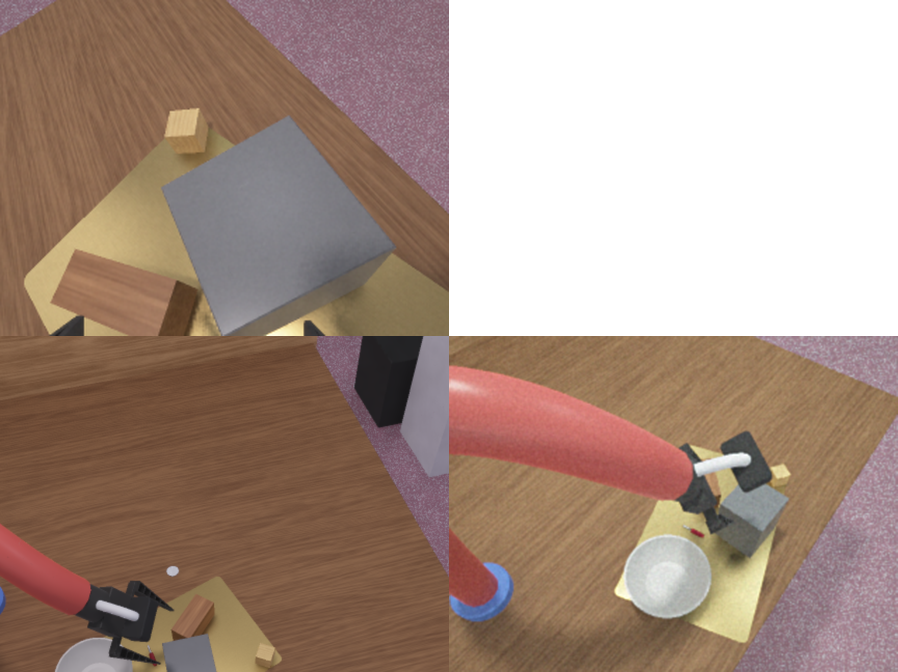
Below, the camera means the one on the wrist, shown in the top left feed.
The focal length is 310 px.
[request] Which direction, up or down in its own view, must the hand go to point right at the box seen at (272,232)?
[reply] up
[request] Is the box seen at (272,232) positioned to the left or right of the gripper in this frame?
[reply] right
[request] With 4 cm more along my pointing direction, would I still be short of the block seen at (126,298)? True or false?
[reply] True
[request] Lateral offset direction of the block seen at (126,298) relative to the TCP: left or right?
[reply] left
